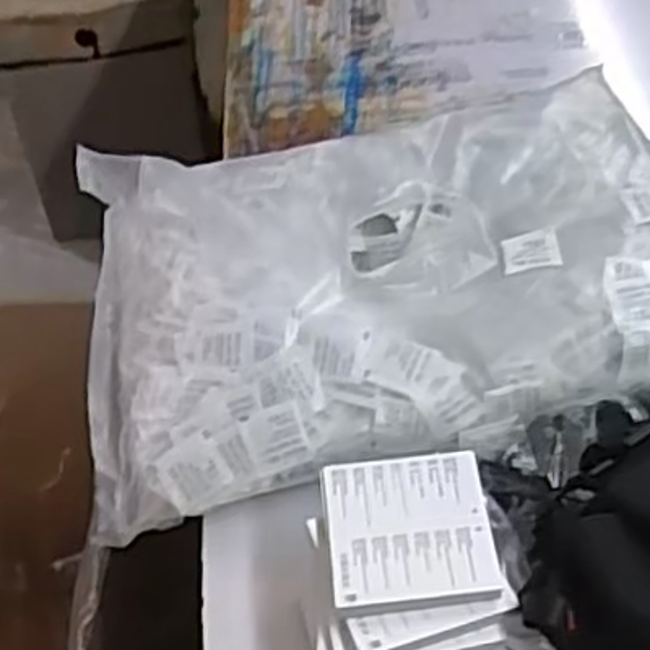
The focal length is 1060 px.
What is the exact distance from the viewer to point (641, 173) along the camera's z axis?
822mm

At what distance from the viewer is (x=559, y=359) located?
0.692m

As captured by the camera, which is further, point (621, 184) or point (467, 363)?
point (621, 184)

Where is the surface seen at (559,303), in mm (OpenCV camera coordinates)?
(160, -14, 719)

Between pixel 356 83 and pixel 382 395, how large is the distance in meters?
0.553

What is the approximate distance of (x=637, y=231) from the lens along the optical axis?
0.762 metres

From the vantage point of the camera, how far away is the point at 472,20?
1245mm

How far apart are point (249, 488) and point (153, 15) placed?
149.4 cm

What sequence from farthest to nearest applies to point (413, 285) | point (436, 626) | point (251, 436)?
point (413, 285) → point (251, 436) → point (436, 626)

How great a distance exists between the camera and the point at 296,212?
0.807m

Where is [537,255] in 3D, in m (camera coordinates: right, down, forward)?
(0.153, -0.049, 0.764)

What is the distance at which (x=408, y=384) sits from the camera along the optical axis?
0.682 m

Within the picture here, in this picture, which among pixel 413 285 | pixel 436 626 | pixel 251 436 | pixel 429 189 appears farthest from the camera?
pixel 429 189

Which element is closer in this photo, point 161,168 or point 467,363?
point 467,363

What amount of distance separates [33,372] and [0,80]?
1171mm

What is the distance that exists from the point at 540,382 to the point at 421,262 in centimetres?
13.0

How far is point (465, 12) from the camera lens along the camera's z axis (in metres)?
1.264

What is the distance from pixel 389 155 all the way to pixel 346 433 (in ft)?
0.902

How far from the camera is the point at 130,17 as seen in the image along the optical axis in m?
1.984

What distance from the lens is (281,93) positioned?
112.6 cm

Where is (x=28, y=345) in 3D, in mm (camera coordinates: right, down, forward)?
(-321, 23, 1153)

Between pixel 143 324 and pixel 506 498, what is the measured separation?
28.7 cm

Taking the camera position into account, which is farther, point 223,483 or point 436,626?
point 223,483
